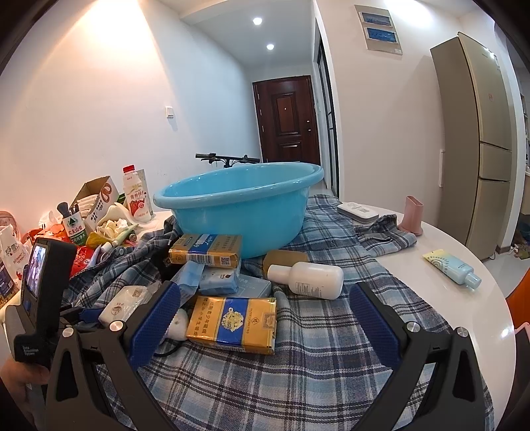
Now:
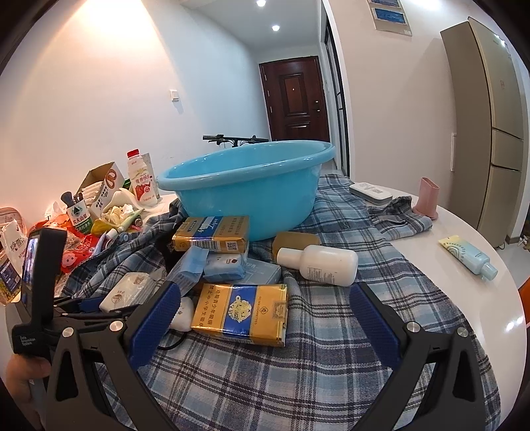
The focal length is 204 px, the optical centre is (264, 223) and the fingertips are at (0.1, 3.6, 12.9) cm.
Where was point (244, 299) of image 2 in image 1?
[236, 310]
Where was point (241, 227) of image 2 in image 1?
[234, 245]
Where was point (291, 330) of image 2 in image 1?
[281, 339]
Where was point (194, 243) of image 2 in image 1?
[190, 257]
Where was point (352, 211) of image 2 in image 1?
[339, 230]
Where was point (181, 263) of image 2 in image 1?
[178, 277]
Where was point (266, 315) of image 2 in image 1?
[257, 325]
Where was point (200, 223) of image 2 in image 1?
[196, 240]
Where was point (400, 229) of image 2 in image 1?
[385, 246]
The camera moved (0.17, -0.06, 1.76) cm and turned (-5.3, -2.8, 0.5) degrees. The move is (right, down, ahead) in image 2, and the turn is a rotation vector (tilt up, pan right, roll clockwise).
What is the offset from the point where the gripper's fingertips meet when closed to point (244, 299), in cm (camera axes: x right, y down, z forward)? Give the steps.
In image 1: (236, 310)
Lens distortion: too large to triangulate
Depth ≈ 17.5 cm
Right of the camera ≈ -1.9 cm
Down from the camera ≈ 6.9 cm
Offset = (right, down, depth) − fingertips = (-1.9, 6.9, 17.5) − (0.1, 3.6, 12.9) = (-2.0, 3.3, 4.6) cm
Between the fingers? no
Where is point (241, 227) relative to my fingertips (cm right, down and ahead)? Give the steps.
In image 1: (234, 245)
Lens distortion: small
Without the rotation = (234, 245) rotated by (5.3, 2.8, -0.5) degrees = (244, 226)
Shift in x = 244 − 241 = 3 px, too small to triangulate
Depth ≈ 22.5 cm
Right of the camera = (x − centre x) × depth ÷ focal length = (241 − 264) × 22.5 ÷ 204 = -2.5 cm
Down from the camera = (y − centre y) × depth ÷ focal length = (227 − 223) × 22.5 ÷ 204 = 0.4 cm
Offset = (right, down, depth) − fingertips = (-2.5, 0.4, 22.5) − (0.1, 3.6, 12.9) = (-2.6, -3.2, 9.6) cm
Between the fingers? no
